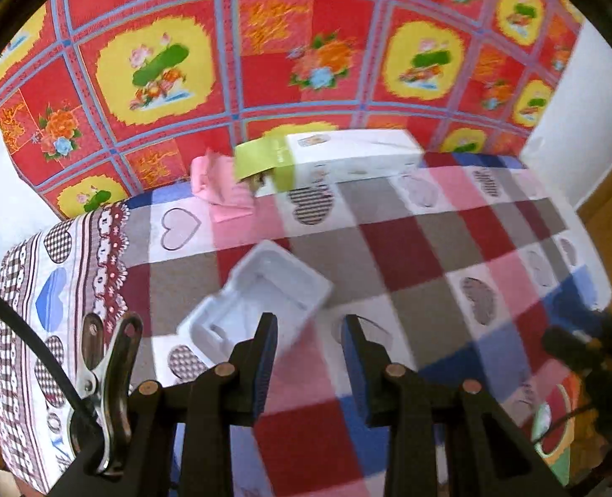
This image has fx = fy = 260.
| estimated depth of the white moulded packing tray at (x=259, y=300) | 22.0 cm |
| camera range to the table at (x=422, y=253) | 25.5 cm |
| the point at (x=374, y=410) observed depth | 6.3 cm |
| measured depth of the point at (x=151, y=102) | 19.1 cm |
| closer one (the point at (x=432, y=165), the point at (x=228, y=335)) | the point at (x=228, y=335) |
